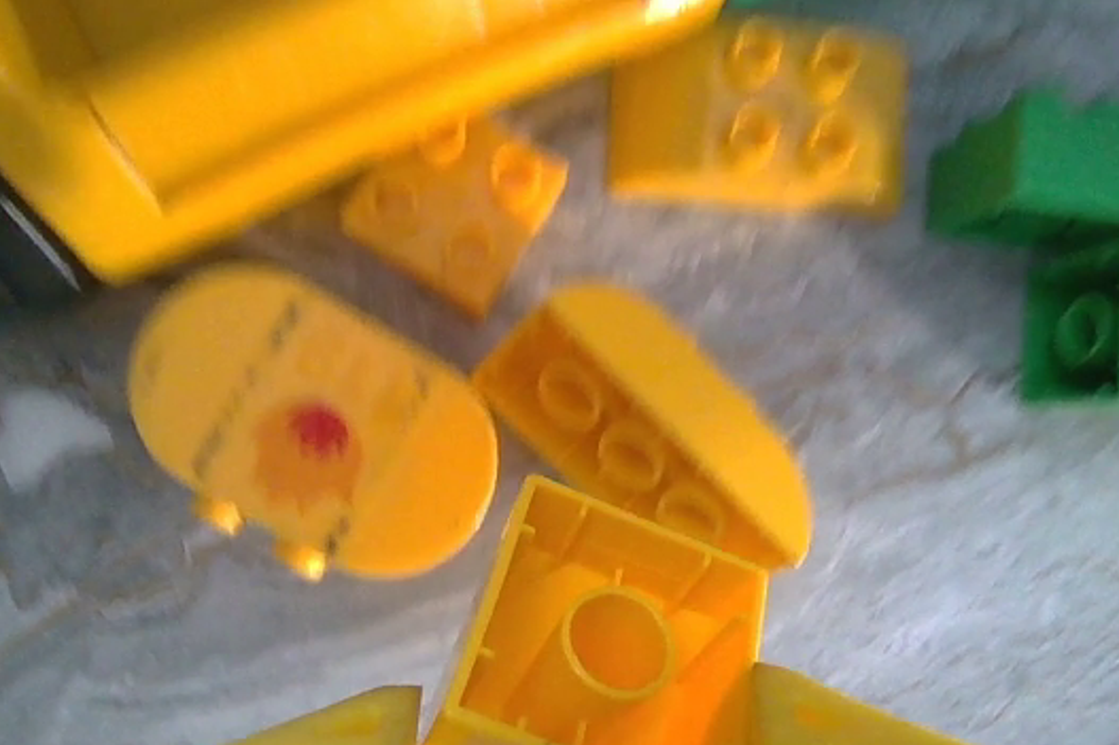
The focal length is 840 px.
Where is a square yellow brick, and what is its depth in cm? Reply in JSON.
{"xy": [761, 113], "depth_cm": 15.8}
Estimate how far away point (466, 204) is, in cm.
15.4
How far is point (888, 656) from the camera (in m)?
0.184
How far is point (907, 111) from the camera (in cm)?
18.6
